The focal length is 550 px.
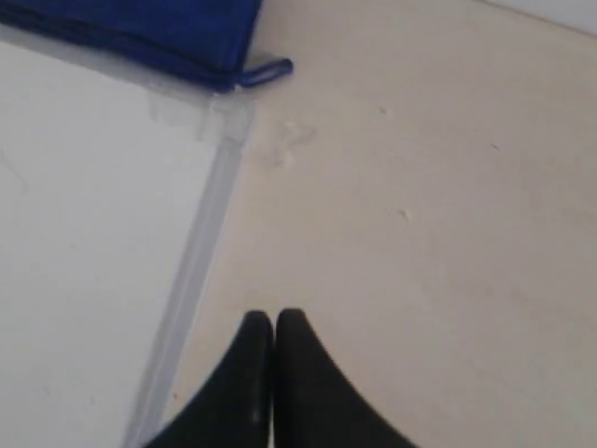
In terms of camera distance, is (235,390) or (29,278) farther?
(29,278)

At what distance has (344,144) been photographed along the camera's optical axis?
31.5 cm

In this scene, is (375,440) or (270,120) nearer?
(375,440)

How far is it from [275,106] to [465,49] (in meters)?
0.12

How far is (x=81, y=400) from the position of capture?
0.29 metres

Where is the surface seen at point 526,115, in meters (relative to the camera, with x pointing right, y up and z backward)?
(0.132, 0.063, -0.324)

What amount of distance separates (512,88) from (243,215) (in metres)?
0.17

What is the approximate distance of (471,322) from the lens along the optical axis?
0.996ft

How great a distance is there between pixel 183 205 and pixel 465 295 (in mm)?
162

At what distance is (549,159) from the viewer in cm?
32.0

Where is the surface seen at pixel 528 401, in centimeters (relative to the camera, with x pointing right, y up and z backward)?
(12.0, -9.3, -29.8)

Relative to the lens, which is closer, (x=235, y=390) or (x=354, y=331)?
(x=235, y=390)

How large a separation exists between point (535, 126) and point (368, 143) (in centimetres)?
9.7

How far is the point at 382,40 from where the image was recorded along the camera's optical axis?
1.071 ft

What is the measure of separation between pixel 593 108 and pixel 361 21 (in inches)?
5.66

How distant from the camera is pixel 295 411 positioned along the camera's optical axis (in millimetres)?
87

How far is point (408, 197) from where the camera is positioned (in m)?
0.31

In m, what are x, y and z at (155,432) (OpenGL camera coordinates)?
(-0.074, -0.107, -0.286)

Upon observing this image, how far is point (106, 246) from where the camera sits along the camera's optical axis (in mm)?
298

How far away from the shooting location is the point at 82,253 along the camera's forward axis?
0.30 meters

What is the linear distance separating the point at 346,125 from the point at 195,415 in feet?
0.84
